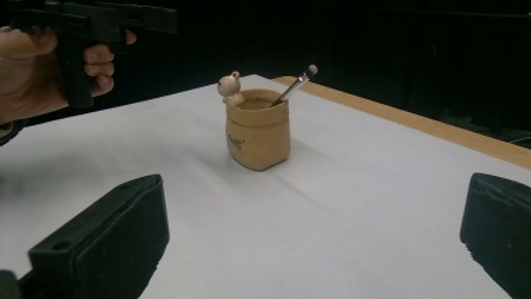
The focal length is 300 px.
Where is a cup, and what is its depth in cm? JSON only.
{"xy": [256, 123], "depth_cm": 33.0}
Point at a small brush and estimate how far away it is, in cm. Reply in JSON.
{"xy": [311, 69], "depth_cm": 31.3}
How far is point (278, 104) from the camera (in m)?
0.355
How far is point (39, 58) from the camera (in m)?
0.305
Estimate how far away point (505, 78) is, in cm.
166.5
